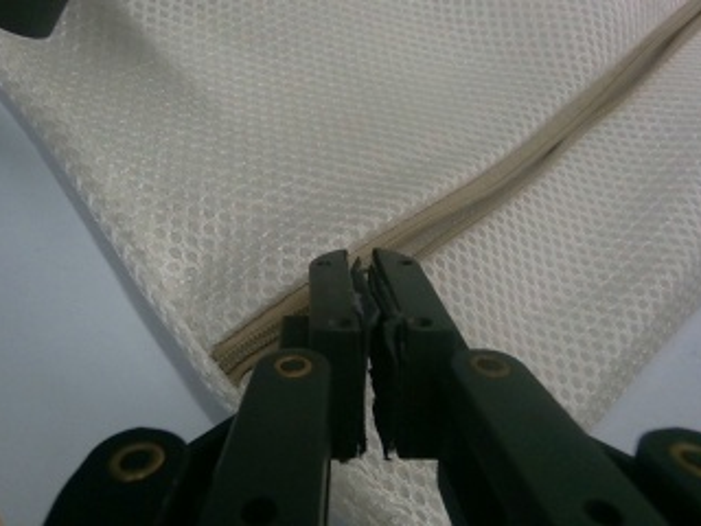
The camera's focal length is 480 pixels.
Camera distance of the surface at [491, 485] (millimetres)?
Roughly 59 mm from the viewpoint.

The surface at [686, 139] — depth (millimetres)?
172 mm, roughly.

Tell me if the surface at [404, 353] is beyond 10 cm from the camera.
no

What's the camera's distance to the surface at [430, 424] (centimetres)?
Close to 7.7 cm.

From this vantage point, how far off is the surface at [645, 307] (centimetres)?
The surface at [645, 307] sits about 13.1 cm away.

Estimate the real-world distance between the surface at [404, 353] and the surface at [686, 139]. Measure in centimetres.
The distance is about 15.5 cm.

